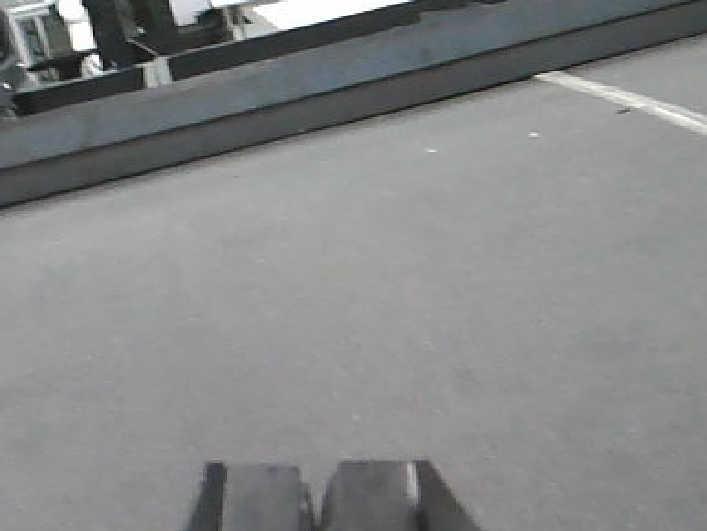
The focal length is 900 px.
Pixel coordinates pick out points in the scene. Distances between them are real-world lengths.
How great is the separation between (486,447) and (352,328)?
0.16 m

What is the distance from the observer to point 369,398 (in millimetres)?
483

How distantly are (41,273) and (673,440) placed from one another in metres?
0.54

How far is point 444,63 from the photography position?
996 mm

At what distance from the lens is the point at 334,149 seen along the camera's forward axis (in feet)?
3.03

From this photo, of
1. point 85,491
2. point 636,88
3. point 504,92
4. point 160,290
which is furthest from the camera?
point 504,92

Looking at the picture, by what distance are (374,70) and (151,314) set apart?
45.6cm

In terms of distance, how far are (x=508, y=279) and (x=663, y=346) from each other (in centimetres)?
12.7

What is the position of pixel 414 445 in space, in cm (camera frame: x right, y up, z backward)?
(3.0, -8.8, -43.7)

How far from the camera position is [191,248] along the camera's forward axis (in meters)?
0.74

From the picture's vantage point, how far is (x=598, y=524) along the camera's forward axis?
14.42 inches

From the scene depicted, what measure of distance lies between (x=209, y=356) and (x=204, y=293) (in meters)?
0.10

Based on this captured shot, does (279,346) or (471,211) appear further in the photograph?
(471,211)

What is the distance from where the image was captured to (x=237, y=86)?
95.5cm

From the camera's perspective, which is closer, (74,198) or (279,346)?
(279,346)

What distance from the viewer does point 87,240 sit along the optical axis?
0.81 metres

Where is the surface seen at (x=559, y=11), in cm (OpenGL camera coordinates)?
(22.4, 27.8, -100.4)

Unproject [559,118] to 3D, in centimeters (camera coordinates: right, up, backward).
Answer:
(19.6, 14.1, -87.4)

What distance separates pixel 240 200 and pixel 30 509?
0.43 meters

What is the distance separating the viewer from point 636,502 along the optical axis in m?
0.37

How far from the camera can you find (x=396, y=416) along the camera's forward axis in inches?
18.20

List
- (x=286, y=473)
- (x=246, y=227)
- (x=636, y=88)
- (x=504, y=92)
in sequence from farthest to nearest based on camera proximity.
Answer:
(x=504, y=92) > (x=636, y=88) > (x=246, y=227) > (x=286, y=473)
